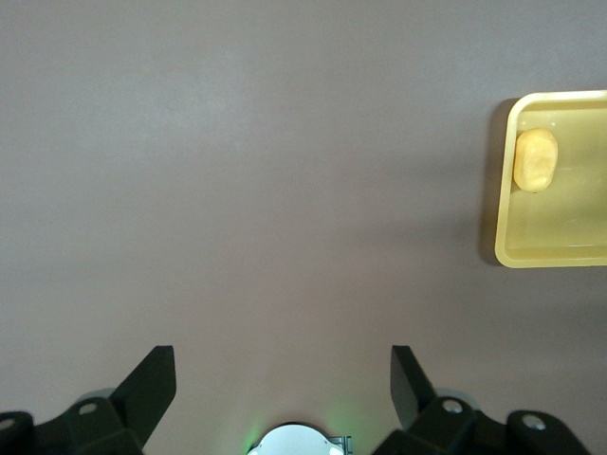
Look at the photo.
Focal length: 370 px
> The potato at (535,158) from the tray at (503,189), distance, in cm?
6.0 cm
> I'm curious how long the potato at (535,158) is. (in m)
0.090 m
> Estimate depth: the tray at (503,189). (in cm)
55.4 cm
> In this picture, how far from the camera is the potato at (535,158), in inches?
20.3 in
